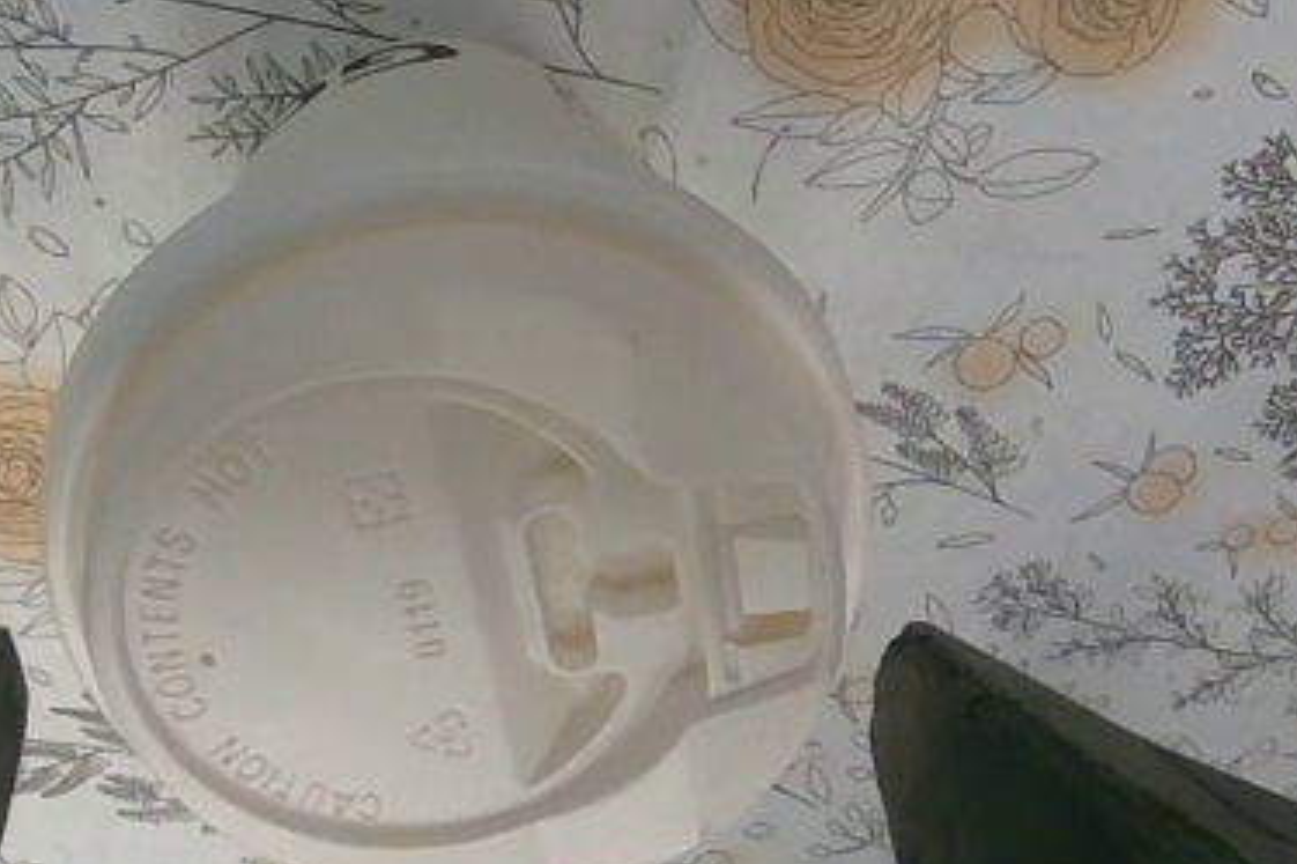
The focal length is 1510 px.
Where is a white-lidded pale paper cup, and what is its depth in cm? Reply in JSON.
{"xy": [459, 490], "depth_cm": 14.4}
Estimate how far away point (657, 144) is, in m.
0.254
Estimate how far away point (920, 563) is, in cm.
29.7
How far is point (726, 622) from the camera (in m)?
0.152
